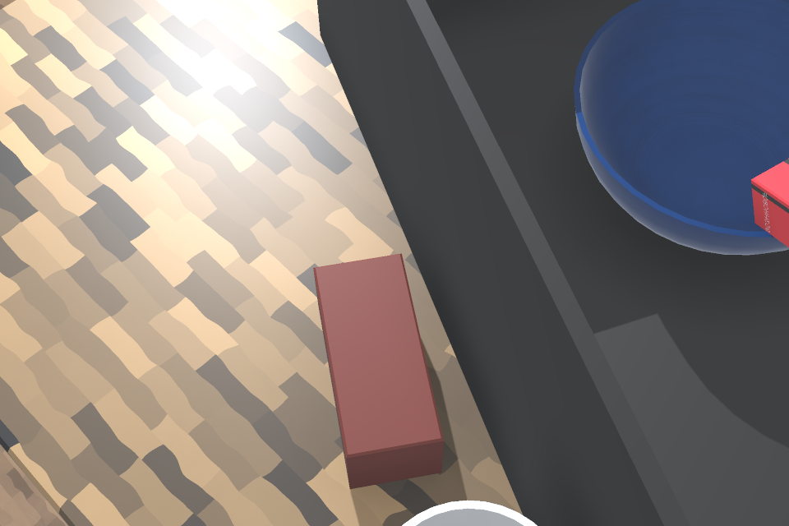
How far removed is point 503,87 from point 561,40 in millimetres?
51

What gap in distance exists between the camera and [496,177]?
38.5cm

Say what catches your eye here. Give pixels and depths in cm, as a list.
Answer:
- bowl (689, 115): 60.6 cm

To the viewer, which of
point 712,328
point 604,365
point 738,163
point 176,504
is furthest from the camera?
point 738,163

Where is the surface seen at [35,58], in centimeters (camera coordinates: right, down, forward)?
(-21.0, -12.0, 64.4)

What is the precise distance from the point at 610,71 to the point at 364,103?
132mm

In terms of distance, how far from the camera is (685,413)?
0.517 meters

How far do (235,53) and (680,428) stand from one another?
12.99 inches

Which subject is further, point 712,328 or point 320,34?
point 320,34

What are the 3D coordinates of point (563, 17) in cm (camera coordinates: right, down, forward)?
(10.0, -14.6, 65.4)

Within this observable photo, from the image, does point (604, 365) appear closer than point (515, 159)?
Yes

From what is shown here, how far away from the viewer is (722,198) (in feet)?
1.896

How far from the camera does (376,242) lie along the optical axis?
57.4 centimetres

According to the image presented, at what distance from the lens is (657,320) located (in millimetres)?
544

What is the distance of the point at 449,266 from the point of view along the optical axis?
49.4 centimetres

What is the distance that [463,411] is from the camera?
52.3cm

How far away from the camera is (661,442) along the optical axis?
0.510m

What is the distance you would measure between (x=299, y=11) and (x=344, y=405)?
0.928 ft
